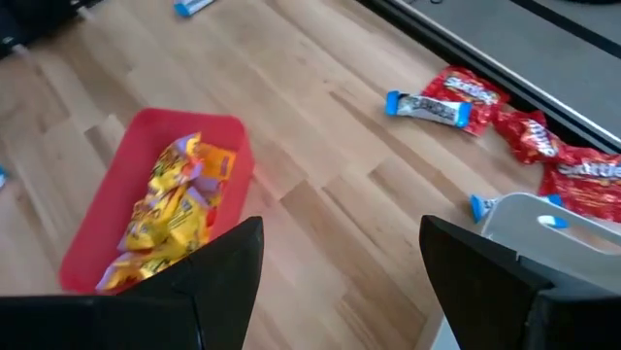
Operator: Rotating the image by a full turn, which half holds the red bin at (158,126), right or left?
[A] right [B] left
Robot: [B]
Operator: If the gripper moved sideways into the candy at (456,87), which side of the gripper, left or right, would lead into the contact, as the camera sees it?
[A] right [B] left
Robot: [A]
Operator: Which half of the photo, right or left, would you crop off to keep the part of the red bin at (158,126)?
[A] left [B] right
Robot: [B]
